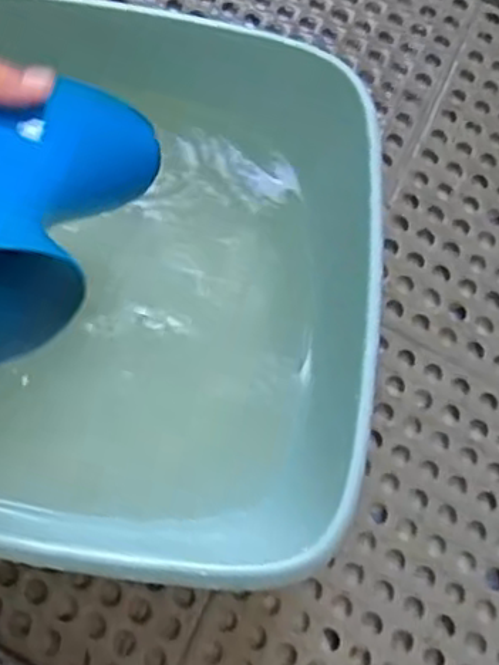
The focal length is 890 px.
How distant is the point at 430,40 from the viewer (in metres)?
0.703

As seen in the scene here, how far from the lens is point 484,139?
69.5 cm

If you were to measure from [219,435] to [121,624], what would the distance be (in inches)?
4.97

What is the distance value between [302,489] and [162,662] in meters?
0.135

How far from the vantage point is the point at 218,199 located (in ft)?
1.934

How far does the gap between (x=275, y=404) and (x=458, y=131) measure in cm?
27.9

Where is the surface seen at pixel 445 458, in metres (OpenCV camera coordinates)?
(0.125, 0.077, 0.637)

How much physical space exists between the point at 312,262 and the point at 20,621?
28.1 centimetres

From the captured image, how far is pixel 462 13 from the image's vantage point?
0.713 m

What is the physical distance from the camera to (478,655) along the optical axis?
612 mm

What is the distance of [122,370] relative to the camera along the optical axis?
0.554 metres

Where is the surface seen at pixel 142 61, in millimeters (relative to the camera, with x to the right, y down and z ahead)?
(-68, -176, 555)

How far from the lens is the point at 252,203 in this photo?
23.24 inches

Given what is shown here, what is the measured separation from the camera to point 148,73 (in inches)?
22.11

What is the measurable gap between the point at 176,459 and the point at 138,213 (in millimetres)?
155

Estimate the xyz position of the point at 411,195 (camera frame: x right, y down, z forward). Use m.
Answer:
(0.118, -0.103, 0.669)

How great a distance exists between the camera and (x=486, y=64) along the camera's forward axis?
0.711 m

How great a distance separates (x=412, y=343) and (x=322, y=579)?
16.7cm
